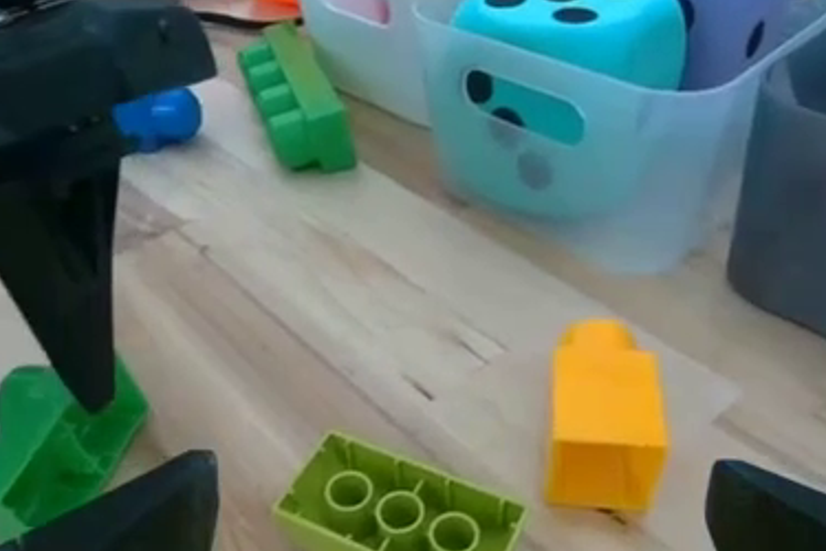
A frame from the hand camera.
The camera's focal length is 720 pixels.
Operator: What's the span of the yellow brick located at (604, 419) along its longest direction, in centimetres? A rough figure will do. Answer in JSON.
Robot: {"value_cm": 6}
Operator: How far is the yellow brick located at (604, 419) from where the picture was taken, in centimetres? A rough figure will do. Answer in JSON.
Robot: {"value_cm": 20}
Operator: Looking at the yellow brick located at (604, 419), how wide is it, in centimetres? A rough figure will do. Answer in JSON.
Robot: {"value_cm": 3}
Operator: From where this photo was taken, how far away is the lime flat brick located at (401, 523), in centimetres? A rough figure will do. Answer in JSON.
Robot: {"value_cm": 20}
